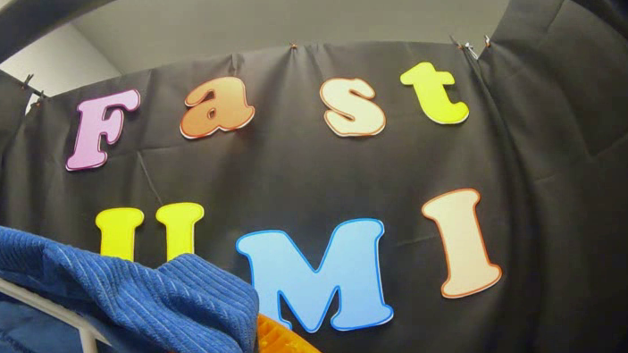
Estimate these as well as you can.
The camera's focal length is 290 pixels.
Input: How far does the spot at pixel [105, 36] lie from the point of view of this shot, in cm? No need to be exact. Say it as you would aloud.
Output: one hundred seventy-three centimetres
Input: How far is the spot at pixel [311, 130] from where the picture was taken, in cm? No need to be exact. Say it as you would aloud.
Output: seventy-five centimetres
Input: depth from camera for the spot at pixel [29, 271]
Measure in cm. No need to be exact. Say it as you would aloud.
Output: eight centimetres
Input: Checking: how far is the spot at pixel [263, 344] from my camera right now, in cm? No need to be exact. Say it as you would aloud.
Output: ten centimetres
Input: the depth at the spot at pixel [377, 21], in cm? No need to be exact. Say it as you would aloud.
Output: one hundred ninety-six centimetres
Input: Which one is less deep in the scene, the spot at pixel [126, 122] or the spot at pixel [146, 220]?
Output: the spot at pixel [146, 220]
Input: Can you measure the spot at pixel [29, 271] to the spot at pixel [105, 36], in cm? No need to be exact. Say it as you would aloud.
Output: two hundred seventy-four centimetres
